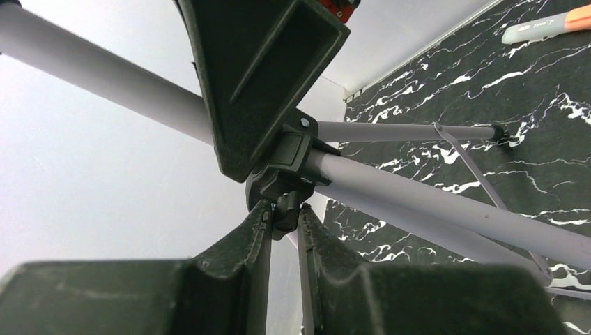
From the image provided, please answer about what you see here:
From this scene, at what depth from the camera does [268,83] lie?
0.126 m

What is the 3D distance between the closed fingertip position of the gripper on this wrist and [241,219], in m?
0.447

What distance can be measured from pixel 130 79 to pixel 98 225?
0.442 meters

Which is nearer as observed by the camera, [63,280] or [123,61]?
[63,280]

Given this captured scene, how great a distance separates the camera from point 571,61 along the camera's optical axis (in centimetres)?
32.1

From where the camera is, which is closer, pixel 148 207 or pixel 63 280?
pixel 63 280

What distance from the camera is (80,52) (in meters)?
0.116

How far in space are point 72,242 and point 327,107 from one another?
1.888ft

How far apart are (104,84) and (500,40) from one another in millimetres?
490

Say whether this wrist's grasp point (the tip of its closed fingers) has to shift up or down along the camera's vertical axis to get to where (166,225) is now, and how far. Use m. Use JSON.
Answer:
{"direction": "down", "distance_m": 0.078}

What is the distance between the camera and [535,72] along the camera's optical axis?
1.151 ft

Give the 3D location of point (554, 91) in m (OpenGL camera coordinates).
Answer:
(0.288, 0.085, -0.324)

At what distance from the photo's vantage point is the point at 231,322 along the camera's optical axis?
0.053 meters

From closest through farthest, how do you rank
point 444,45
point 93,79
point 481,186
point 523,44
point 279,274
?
point 93,79
point 481,186
point 523,44
point 444,45
point 279,274

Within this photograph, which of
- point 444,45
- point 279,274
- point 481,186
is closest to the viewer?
point 481,186

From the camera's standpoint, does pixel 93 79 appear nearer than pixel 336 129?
Yes

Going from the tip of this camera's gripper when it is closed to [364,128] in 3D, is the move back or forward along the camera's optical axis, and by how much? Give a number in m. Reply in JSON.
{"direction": "forward", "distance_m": 0.062}

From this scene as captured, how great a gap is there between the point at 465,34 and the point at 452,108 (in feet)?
0.456

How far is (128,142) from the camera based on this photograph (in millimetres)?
523

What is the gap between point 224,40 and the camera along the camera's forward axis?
0.381 ft

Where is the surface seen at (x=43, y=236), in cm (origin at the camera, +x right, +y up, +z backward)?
(-36.6, -9.8, -44.1)

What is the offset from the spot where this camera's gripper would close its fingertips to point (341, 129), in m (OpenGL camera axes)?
(0.035, 0.044, -0.044)

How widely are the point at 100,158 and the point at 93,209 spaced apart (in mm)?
85

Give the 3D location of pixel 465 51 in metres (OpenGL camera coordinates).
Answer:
(0.272, 0.184, -0.462)

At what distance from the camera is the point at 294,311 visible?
1.870 feet

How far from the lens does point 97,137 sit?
0.503 metres

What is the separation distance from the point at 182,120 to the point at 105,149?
1.490 ft
